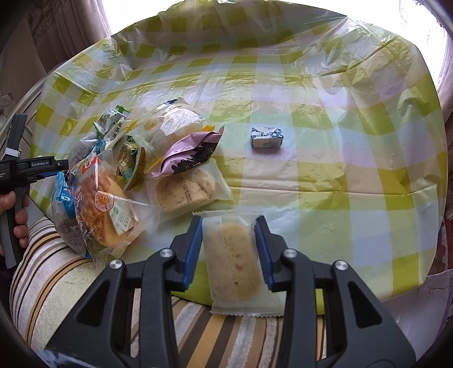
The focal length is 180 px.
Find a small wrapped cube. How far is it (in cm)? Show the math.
Position in the image: (267, 137)
Opposite edges: (250, 138), (283, 137)
Size in pixels = sqrt((283 - 250)**2 + (138 - 137)**2) = 33 px
True size ~ 3.6 cm
Distance = focal length * true size / size in pixels = 180 * 3.6 / 33 = 19.6 cm
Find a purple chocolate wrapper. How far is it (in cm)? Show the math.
Position in the image: (190, 153)
Opposite edges: (160, 165), (221, 137)
Size in pixels = sqrt((221 - 160)**2 + (165 - 137)**2) = 67 px
True size ~ 6.2 cm
Distance = focal length * true size / size in pixels = 180 * 6.2 / 67 = 16.7 cm
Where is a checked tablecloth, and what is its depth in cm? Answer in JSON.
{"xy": [311, 141], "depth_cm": 19.0}
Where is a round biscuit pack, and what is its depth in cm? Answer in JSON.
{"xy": [184, 190], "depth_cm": 15.6}
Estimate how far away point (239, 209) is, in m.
0.158
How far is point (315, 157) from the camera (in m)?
0.178
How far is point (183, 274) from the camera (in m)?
0.070
